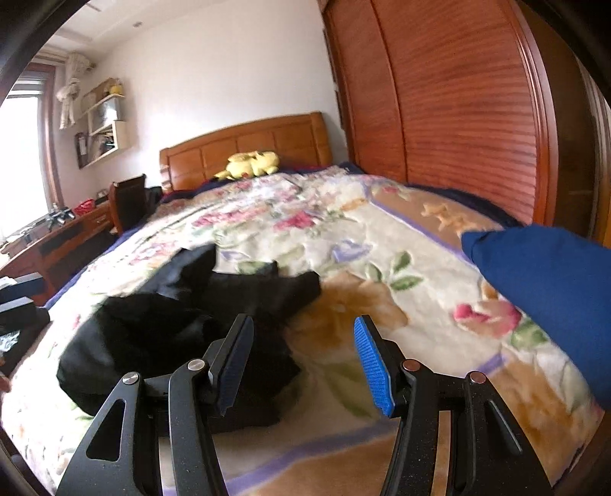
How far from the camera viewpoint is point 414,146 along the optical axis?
698mm

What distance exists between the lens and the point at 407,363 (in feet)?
0.240

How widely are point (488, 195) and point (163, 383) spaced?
661mm

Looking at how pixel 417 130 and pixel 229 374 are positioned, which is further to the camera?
pixel 417 130

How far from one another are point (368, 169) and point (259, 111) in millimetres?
1162

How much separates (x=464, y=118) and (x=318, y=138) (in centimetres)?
152.8

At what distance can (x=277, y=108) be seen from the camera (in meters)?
1.691

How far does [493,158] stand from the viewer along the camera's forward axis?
0.378 m

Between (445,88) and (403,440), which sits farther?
(445,88)

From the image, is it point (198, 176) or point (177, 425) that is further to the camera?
point (198, 176)

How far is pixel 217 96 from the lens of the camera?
156.7 cm

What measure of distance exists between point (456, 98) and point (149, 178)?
2279 mm

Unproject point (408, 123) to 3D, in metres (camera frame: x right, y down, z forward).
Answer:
(0.377, -0.486, 0.680)

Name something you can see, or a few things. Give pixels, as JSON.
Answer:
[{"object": "blue cloth", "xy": [554, 275]}]

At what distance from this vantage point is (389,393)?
0.064 meters

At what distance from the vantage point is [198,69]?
141.8 cm

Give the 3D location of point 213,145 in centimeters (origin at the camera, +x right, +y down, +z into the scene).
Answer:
(-74.1, -93.6, 167.8)

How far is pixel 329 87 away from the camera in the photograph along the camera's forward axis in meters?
1.655
